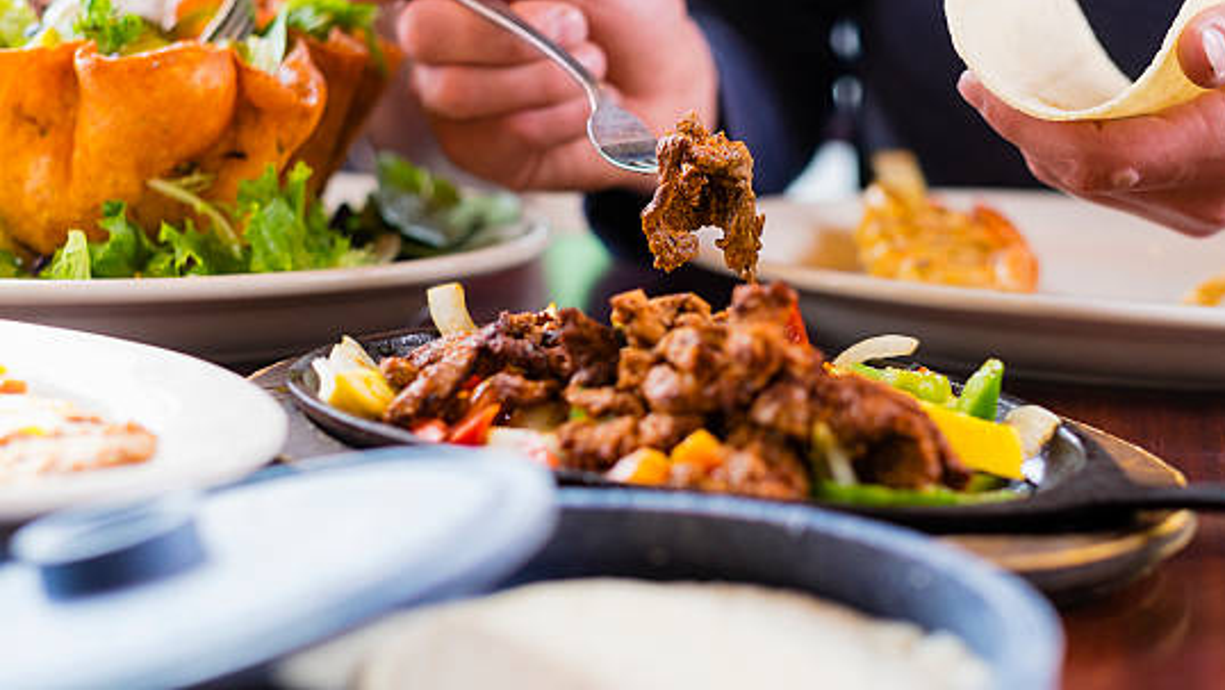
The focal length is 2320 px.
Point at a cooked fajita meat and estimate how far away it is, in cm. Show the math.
Position in the image: (677, 395)
Edges: (390, 358), (941, 436)
Size in pixels = √((941 - 390)² + (436 - 358)²) = 556 px
Actual size ≈ 16.7 cm
Depth = focal length × actual size / size in pixels = 2320 × 16.7 / 556 = 69.7 cm
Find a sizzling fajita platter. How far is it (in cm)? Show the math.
Position in the image: (747, 422)
Edges: (262, 374), (1191, 518)
Size in pixels = √((1191 - 262)² + (518 - 374)²) = 940 px
Actual size ≈ 28.3 cm
Depth = focal length × actual size / size in pixels = 2320 × 28.3 / 940 = 69.8 cm
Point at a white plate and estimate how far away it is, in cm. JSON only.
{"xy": [1073, 299], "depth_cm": 90.9}
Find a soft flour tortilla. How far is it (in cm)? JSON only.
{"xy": [1059, 35], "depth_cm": 92.6}
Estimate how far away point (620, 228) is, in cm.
114.3
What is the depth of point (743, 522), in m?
0.60
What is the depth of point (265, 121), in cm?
95.6
